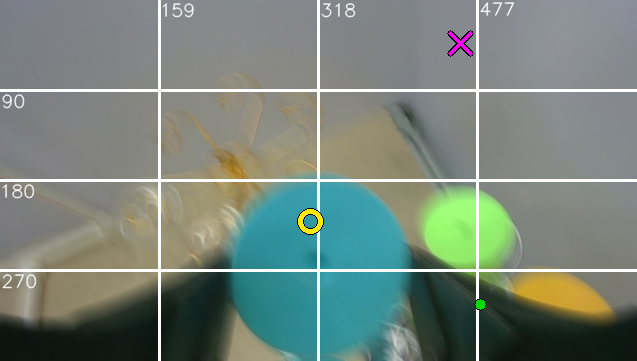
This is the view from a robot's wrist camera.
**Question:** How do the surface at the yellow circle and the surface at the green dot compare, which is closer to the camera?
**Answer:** the surface at the green dot

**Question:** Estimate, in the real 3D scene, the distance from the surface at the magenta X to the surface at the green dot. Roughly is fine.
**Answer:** approximately 0.52 m

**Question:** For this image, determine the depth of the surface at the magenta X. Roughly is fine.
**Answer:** approximately 0.51 m

